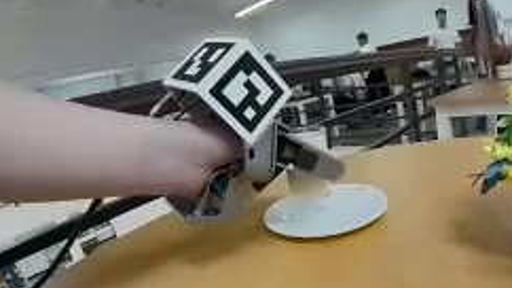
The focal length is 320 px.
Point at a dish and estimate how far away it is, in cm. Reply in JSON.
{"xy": [324, 210], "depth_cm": 40.0}
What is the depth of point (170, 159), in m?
0.268
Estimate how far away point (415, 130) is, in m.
1.774
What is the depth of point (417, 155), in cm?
56.6
